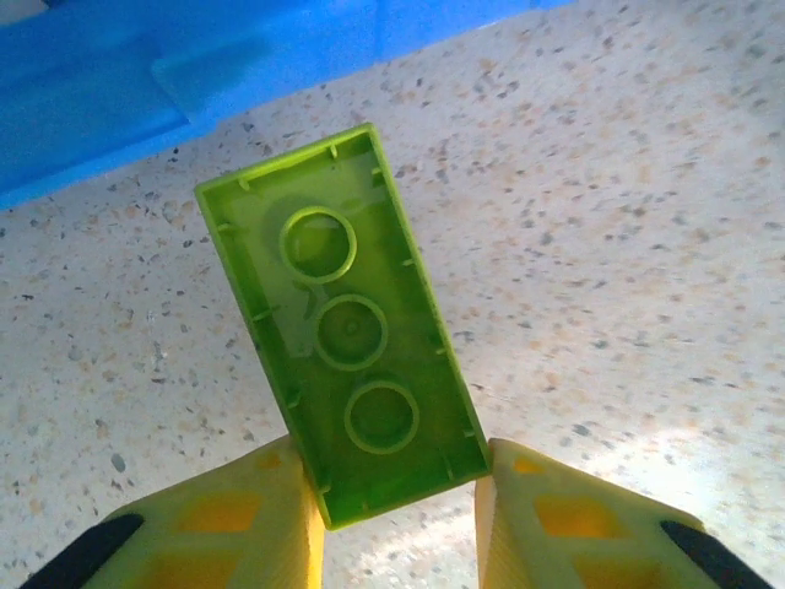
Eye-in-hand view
If this photo were printed on thin paper, held up to a light and viewed from the back, on which side would the wide blue plastic tray at column 111, row 82 be: right or left?
A) left B) right
Answer: B
Sliding the wide blue plastic tray at column 111, row 82 straight sideways out of the frame, which way is the longer trip, right or left?
A) left B) right
Answer: B
